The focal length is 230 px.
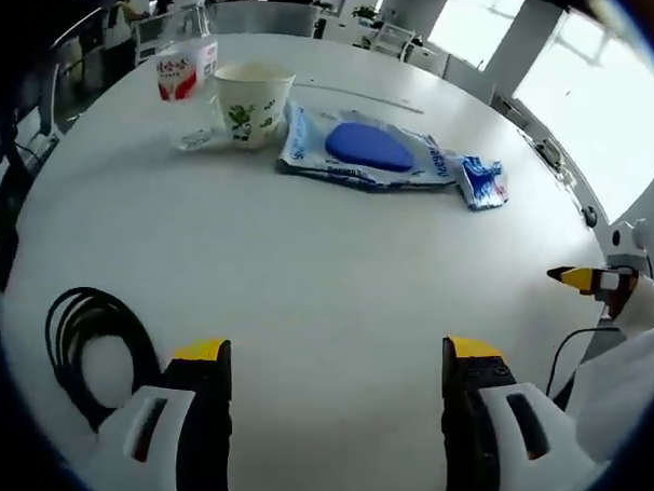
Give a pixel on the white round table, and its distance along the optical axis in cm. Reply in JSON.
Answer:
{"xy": [308, 266], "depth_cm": 16.6}

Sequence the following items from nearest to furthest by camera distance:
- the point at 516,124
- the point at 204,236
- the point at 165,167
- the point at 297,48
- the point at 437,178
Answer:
the point at 204,236, the point at 165,167, the point at 437,178, the point at 297,48, the point at 516,124

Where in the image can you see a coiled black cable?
[87, 346]

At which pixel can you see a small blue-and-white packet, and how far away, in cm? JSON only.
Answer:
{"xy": [482, 181], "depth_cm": 27.3}

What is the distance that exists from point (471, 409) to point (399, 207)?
0.194m

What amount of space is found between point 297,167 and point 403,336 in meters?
0.170

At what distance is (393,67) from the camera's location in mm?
565

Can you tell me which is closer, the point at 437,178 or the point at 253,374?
the point at 253,374

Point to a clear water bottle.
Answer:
(187, 76)

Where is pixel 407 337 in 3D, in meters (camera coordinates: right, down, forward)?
(0.060, 0.070, 0.155)

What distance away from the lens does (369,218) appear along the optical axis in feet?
0.662

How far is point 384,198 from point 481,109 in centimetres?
92.6

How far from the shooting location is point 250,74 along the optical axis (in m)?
0.170

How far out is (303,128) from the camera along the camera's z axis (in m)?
0.224

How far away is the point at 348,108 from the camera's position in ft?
0.995

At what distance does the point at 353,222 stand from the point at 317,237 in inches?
1.44

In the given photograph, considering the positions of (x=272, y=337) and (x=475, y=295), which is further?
(x=475, y=295)

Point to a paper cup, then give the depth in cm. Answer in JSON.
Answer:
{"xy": [250, 103], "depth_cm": 15.8}

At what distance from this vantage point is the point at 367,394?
5.08 inches

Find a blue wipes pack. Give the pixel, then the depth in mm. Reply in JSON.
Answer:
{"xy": [363, 151], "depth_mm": 230}

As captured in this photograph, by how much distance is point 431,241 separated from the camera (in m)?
0.208

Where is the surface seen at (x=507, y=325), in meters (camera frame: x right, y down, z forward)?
(0.197, 0.090, 0.180)

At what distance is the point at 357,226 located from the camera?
0.194 metres
